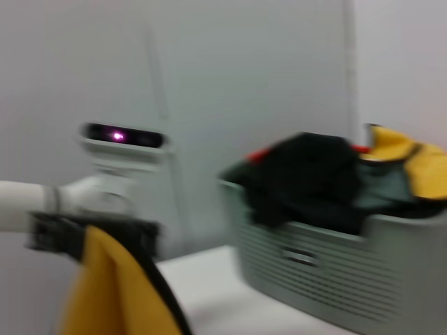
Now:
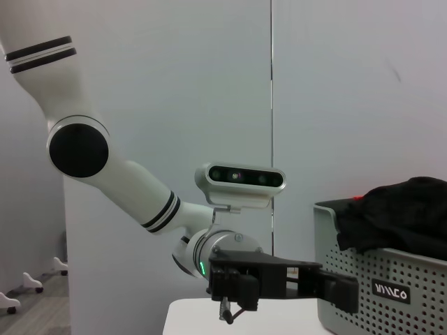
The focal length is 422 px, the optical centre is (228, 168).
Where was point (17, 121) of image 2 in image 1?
out of view
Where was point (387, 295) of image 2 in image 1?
[298, 260]
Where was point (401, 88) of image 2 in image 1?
[281, 40]
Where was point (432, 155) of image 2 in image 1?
[314, 100]
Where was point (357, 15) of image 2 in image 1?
out of view
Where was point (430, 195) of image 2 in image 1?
[320, 154]
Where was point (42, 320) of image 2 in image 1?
out of view
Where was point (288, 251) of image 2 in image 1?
[198, 213]
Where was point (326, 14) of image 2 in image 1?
out of view
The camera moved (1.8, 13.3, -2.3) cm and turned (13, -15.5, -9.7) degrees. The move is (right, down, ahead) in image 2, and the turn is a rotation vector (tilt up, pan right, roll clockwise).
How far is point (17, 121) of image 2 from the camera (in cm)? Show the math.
Same point in image 1: out of view, so can't triangulate
Depth: about 271.0 cm
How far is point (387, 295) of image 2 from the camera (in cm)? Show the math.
Same point in image 1: (298, 260)
Lens distortion: small
Corrected for the turn = (298, 260) rotated by (-13, 15.5, 9.7) degrees = (407, 405)
Shift in y = 405 - 295 = 110 px
Pixels from centre = 405 - 168 = 237 px
Depth = (focal length * move down - pixels from centre * move ahead) / shift = (422 * 13.3 - 237 * (-2.3)) / 110 = (5612.6 - (-545.1)) / 110 = 6157.7 / 110 = 56.0 cm
